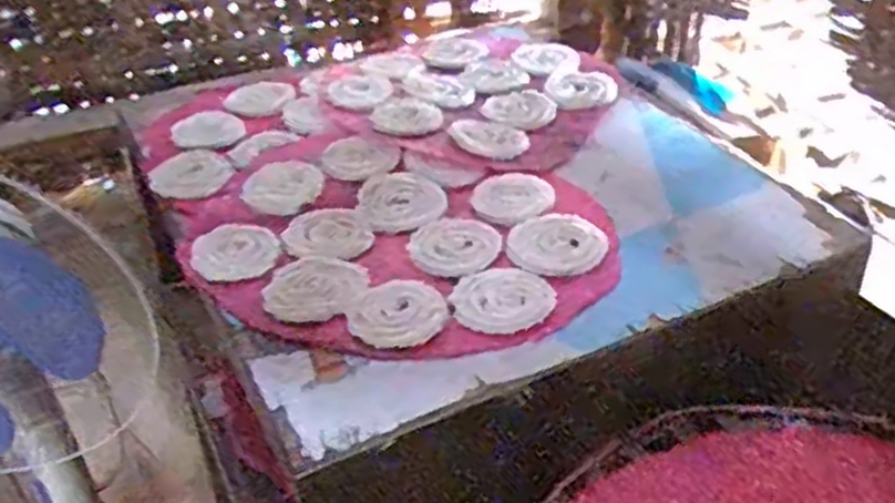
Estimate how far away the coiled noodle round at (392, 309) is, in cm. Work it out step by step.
Edges: (346, 315), (450, 315)
Actual size ≈ 8.1 cm
Size in pixels = 450 - 346 = 104 px
Focal length ≈ 850 px
Depth = focal length · actual size / size in pixels = 850 · 8.1 / 104 = 66.2 cm
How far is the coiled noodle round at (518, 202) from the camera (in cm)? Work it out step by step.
Edges: (476, 213), (550, 184)
Actual size ≈ 7.4 cm
Size in pixels = √((550 - 476)² + (213 - 184)²) = 79 px
Depth = focal length · actual size / size in pixels = 850 · 7.4 / 79 = 79.6 cm
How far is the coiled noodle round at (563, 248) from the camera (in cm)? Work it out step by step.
Edges: (506, 244), (609, 244)
Actual size ≈ 8.8 cm
Size in pixels = 609 - 506 = 103 px
Depth = focal length · actual size / size in pixels = 850 · 8.8 / 103 = 72.6 cm
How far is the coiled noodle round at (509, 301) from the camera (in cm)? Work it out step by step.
Edges: (453, 317), (551, 286)
Actual size ≈ 8.1 cm
Size in pixels = √((551 - 453)² + (317 - 286)²) = 103 px
Depth = focal length · actual size / size in pixels = 850 · 8.1 / 103 = 66.8 cm
